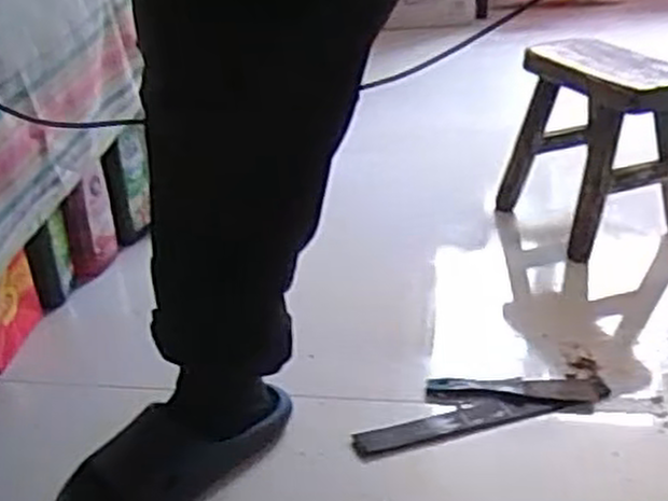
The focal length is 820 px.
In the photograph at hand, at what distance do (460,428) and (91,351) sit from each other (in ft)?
1.953

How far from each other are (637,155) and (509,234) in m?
0.233

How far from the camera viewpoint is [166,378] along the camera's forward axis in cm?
131.4

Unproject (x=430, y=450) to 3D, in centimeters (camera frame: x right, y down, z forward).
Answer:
(10.1, 21.6, 88.1)

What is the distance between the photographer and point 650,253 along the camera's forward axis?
51.57 inches

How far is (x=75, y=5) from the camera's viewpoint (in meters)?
0.802

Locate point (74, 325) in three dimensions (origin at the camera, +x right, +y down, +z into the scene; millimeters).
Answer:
(-396, 115, 1213)

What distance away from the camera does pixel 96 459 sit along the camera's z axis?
2.650 ft

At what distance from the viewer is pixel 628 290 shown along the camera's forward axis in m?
1.330

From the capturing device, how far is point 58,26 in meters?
0.767

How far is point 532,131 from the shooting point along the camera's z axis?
132.2 cm

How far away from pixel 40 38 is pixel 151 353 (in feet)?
2.247

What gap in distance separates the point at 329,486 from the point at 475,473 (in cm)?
15.4

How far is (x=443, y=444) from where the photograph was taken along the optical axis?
0.890 m

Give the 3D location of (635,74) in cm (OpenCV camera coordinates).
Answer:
(38.7, -22.5, 113.9)

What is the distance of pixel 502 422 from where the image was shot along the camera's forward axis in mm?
913

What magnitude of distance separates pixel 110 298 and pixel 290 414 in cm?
50.1
